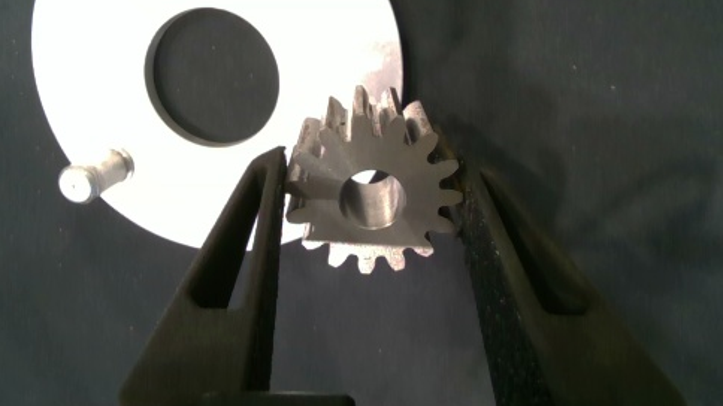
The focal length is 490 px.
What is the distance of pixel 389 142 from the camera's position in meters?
0.107

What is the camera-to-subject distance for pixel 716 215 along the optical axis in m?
0.192

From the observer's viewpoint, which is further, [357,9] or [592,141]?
[592,141]

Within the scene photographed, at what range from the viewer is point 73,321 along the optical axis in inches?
8.66

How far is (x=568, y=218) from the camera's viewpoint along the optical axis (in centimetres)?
19.5

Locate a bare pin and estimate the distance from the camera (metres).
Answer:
(90, 181), 0.160 metres

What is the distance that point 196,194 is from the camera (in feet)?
0.618

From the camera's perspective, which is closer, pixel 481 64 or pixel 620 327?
pixel 620 327

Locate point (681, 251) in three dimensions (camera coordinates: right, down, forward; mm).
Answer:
(125, 19, 198)

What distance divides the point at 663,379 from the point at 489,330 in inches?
1.30

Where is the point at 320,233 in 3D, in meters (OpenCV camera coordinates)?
(-0.010, 0.007, 0.117)

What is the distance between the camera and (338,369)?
0.738ft

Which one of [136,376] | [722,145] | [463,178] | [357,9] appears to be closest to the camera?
[136,376]

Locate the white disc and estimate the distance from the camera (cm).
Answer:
[329, 17], 16.3 cm

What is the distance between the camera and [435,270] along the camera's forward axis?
20.4cm

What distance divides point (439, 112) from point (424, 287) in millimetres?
74

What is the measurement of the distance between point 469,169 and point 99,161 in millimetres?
136

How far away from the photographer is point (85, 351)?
0.226m

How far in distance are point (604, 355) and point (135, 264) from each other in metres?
0.189
